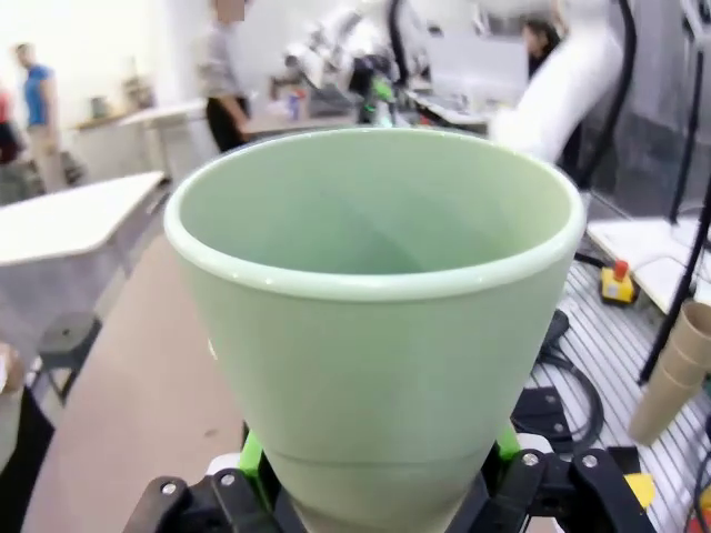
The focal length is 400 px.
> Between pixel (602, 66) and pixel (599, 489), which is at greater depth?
pixel (602, 66)
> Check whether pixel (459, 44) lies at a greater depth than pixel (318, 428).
yes
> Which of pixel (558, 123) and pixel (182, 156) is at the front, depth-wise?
pixel (558, 123)
